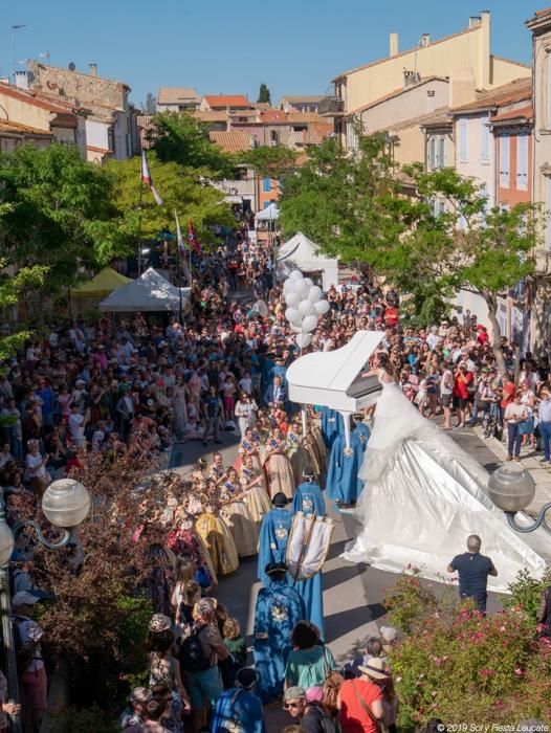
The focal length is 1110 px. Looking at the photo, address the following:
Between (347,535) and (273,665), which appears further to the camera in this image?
(347,535)

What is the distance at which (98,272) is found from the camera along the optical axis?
31719 mm

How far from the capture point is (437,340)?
88.0 feet

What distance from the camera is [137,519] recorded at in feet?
35.4

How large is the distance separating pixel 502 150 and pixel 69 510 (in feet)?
87.5

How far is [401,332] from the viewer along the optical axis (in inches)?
1184

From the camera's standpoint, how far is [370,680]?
827 cm

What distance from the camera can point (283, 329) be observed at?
2992 cm

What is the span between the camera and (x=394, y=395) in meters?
14.6

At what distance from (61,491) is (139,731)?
6.03 feet

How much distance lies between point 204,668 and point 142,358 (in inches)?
636

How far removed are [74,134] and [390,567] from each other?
34282 mm

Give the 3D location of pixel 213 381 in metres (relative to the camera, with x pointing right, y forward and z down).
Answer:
(-1.35, 24.00, 0.33)

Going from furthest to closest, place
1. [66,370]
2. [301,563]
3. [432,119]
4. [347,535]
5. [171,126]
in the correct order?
[171,126]
[432,119]
[66,370]
[347,535]
[301,563]

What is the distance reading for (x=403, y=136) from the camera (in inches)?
1828

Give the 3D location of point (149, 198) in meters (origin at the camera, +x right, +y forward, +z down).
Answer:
(-4.68, 41.19, -6.23)

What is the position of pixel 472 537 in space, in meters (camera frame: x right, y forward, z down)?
(1.99, 11.22, 1.73)

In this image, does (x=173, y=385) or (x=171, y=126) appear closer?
(x=173, y=385)

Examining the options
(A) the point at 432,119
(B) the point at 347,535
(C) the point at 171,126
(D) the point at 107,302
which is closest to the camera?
(B) the point at 347,535

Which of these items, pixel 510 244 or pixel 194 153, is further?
pixel 194 153

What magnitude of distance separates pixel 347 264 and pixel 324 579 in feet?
91.8

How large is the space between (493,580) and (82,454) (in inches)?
200

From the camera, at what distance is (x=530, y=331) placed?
29.8m
